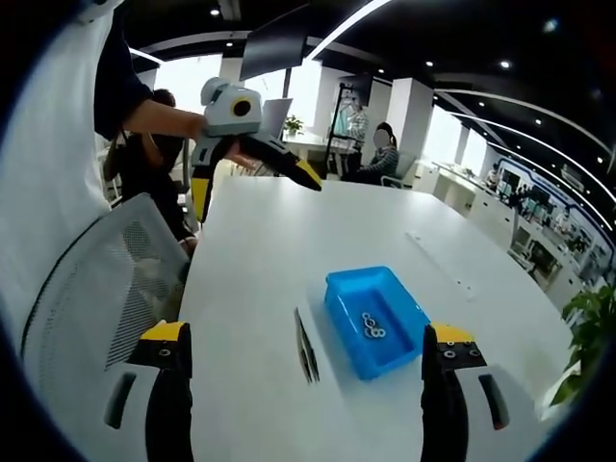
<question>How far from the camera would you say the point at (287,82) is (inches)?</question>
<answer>32.6 in.</answer>
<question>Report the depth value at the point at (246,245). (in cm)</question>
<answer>41.7 cm.</answer>
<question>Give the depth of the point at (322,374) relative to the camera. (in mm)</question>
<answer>212 mm.</answer>
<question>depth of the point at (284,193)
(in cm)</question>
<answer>69.2 cm.</answer>
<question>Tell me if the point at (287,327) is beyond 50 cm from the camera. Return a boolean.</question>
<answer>False</answer>
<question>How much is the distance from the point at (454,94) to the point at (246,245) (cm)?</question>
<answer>535.4 cm.</answer>
